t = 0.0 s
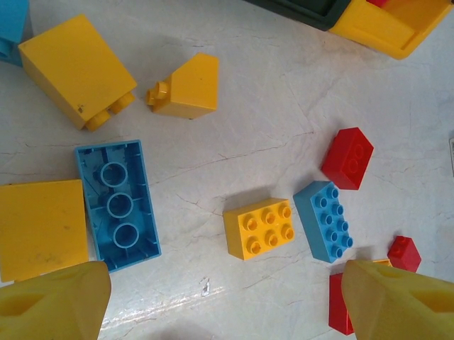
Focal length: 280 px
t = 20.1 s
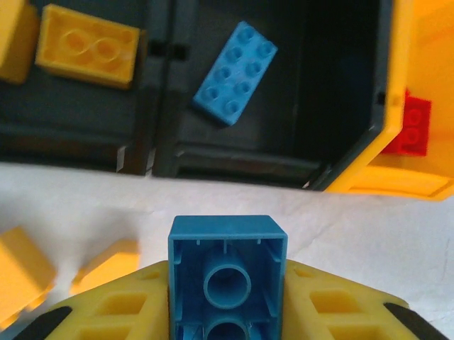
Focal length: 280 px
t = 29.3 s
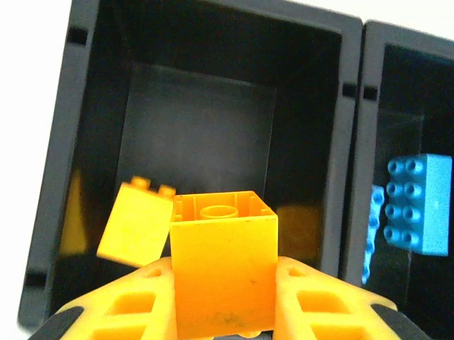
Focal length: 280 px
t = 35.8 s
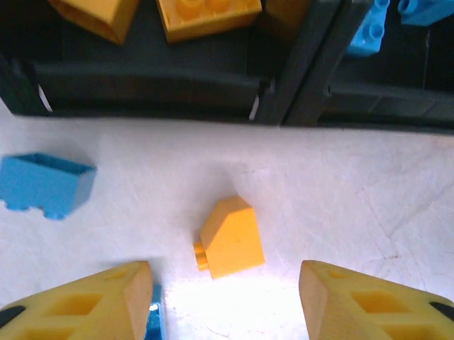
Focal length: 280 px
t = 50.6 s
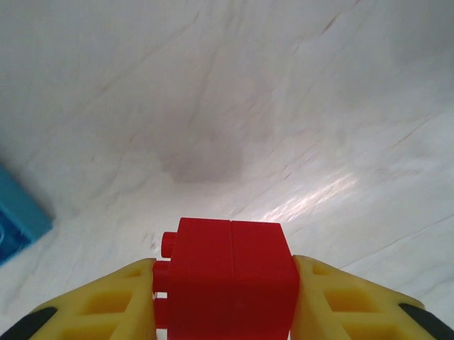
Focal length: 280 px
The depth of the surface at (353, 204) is 174 mm.
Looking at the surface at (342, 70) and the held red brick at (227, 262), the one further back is the surface at (342, 70).
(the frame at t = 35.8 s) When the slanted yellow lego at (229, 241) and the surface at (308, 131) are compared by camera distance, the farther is the surface at (308, 131).
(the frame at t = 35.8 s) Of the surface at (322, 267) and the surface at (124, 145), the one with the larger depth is the surface at (124, 145).
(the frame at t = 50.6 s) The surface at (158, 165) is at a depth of 156 mm.
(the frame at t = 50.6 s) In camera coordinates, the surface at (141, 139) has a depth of 152 mm.
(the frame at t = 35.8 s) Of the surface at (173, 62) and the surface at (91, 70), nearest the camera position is the surface at (91, 70).
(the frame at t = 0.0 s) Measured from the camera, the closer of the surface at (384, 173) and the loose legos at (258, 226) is the loose legos at (258, 226).
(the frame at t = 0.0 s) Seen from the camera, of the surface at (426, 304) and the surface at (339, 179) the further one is the surface at (339, 179).
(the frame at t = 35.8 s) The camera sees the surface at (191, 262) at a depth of 170 mm.
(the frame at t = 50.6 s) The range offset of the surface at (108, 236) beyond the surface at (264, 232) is 60 mm.
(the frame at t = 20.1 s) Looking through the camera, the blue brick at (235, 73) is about 185 mm away.
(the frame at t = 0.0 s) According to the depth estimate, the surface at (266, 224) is 192 mm from the camera.
